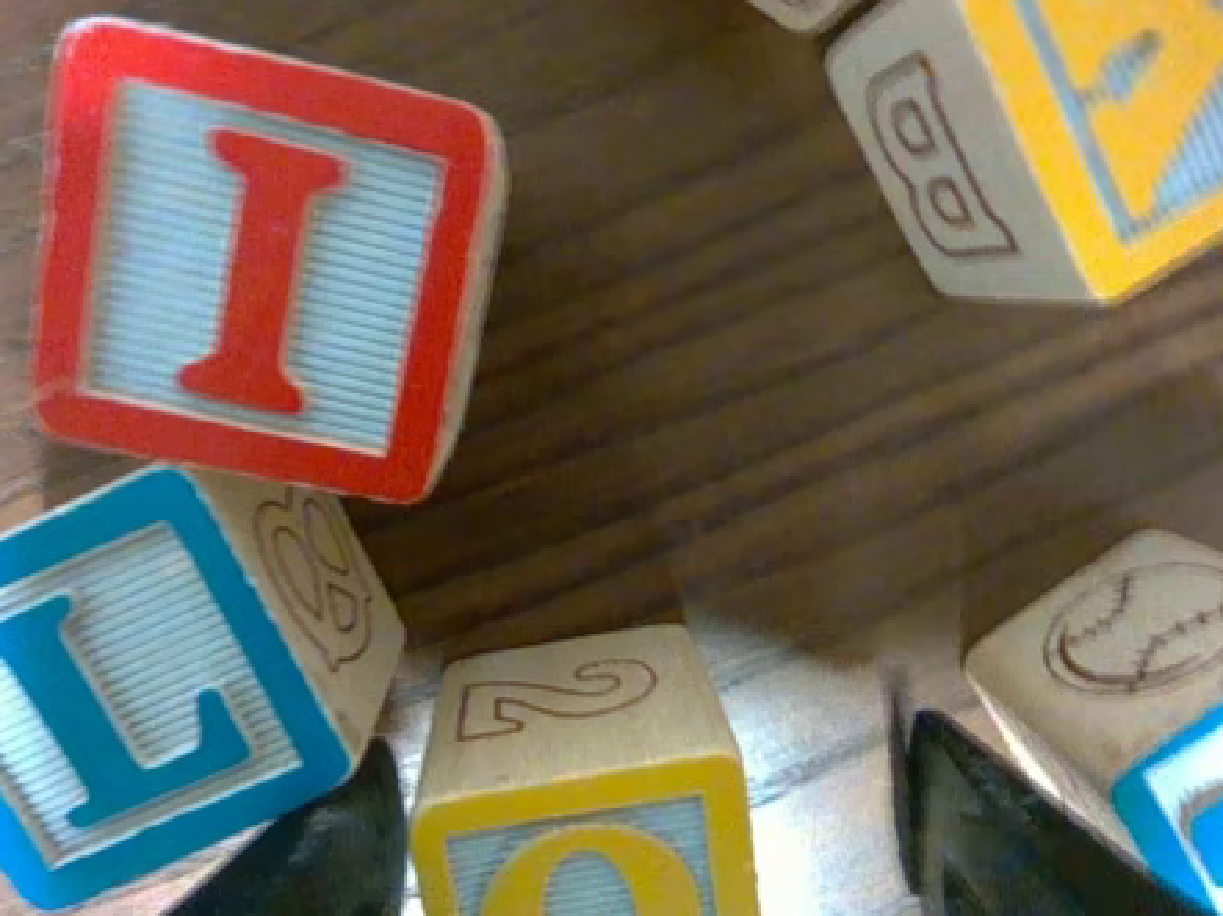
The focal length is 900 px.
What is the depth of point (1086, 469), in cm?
10.8
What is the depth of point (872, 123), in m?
0.09
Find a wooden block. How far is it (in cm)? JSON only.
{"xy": [128, 668], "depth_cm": 7.0}
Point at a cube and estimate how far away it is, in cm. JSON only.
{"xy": [1094, 123], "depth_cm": 6.9}
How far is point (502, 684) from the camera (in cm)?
9.6
